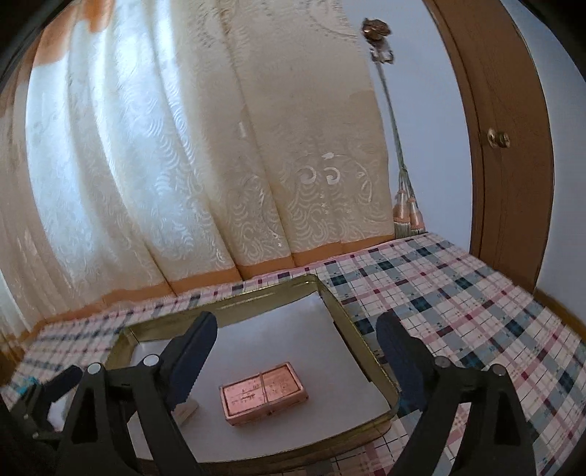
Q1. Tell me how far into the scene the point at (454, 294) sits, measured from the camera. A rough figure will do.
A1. The point at (454, 294) sits about 24 cm away.

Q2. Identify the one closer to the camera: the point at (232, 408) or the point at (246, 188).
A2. The point at (232, 408).

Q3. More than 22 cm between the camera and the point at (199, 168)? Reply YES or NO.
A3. YES.

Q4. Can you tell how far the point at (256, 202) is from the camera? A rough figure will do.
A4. About 35 cm.

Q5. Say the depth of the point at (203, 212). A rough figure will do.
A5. That's 34 cm.

